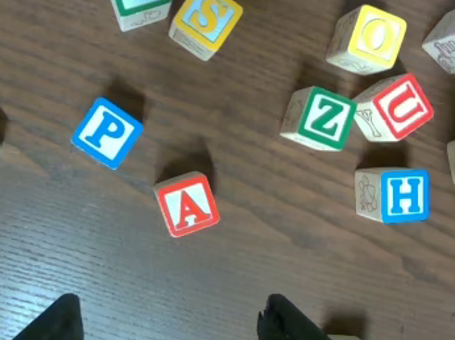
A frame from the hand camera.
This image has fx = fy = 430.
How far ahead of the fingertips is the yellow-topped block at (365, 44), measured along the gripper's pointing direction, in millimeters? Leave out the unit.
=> 183
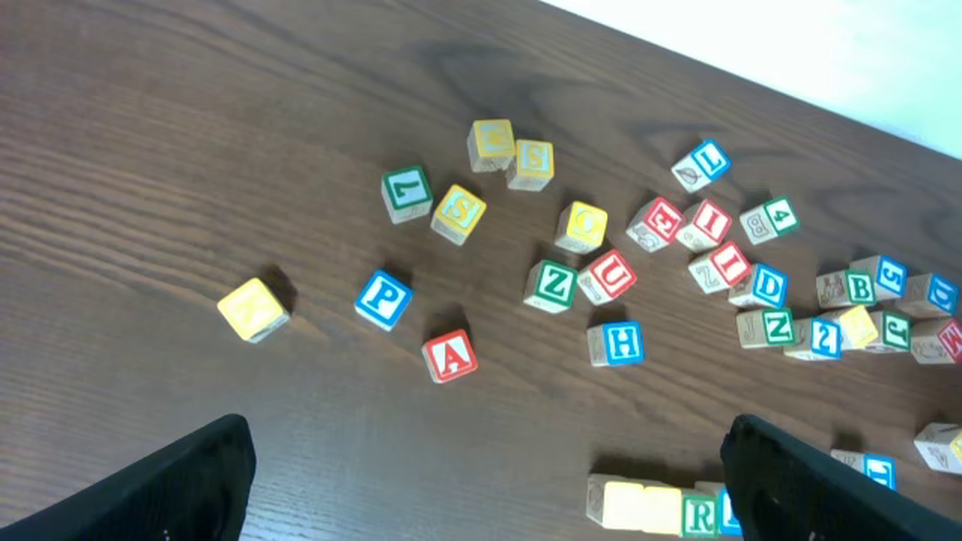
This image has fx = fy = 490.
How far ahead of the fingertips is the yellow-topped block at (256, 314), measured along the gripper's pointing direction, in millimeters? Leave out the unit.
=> 200
